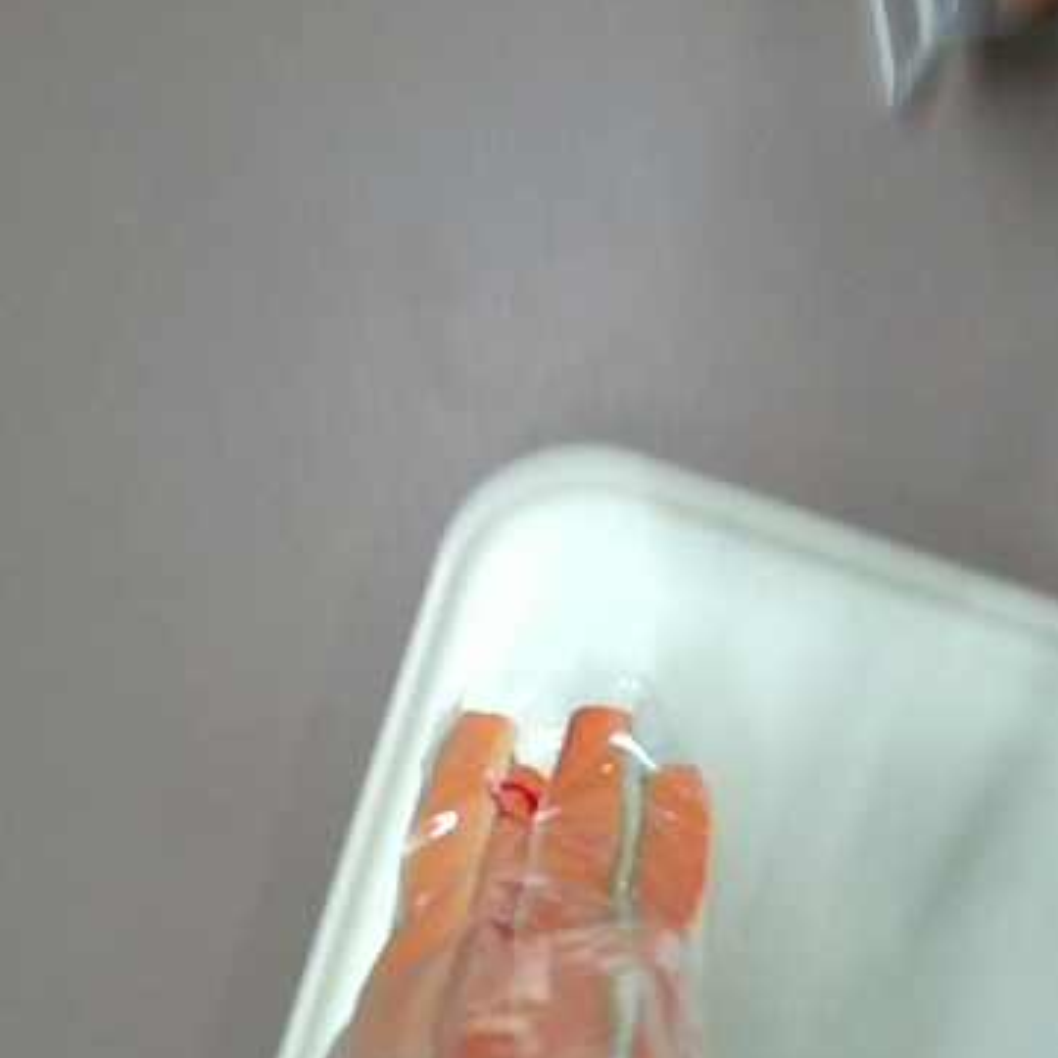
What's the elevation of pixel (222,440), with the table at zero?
approx. 0.0 centimetres
